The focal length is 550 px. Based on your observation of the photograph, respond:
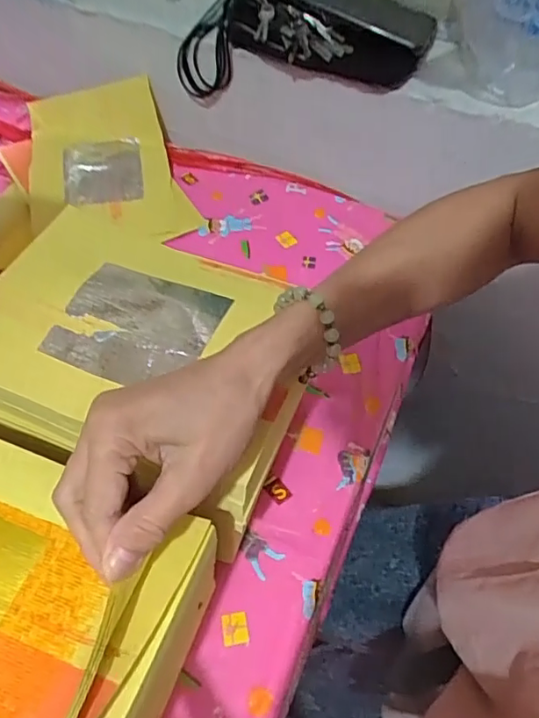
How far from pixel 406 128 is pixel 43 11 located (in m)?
0.441

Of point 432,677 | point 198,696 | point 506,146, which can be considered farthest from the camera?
point 506,146

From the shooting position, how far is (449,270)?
34.4cm

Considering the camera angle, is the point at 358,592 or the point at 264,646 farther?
the point at 358,592

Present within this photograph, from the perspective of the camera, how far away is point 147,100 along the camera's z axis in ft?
2.196

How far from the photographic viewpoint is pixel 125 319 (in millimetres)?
382

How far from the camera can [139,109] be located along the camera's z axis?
0.667m

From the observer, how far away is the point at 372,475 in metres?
0.515

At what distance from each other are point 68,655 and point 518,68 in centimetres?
55.6

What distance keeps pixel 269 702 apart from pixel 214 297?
0.913ft

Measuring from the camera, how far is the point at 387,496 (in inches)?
46.64

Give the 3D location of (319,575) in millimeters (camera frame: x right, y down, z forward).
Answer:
(38, 164, 419)

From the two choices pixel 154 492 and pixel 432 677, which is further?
pixel 432 677

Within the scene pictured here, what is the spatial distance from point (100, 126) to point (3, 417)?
447 mm

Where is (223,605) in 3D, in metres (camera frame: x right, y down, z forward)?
(-0.034, 0.181, 0.408)

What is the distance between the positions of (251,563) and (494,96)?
48.8 cm

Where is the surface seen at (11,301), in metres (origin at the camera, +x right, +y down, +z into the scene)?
(-0.180, -0.040, 0.387)

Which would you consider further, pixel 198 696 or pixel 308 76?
pixel 308 76

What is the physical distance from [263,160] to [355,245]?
0.181m

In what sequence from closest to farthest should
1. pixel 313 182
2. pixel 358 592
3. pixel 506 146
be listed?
1. pixel 506 146
2. pixel 358 592
3. pixel 313 182

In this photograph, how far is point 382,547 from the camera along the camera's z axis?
59.3 cm

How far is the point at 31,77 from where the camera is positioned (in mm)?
725

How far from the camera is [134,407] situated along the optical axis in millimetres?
259
